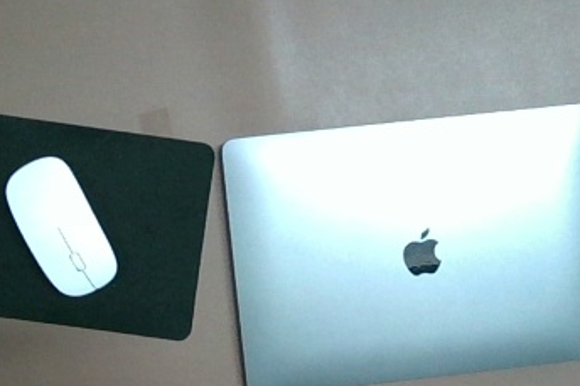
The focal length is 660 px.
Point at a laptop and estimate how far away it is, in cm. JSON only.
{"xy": [424, 246], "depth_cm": 53.2}
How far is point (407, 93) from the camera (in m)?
0.52
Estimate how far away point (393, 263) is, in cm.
53.4
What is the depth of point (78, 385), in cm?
54.5
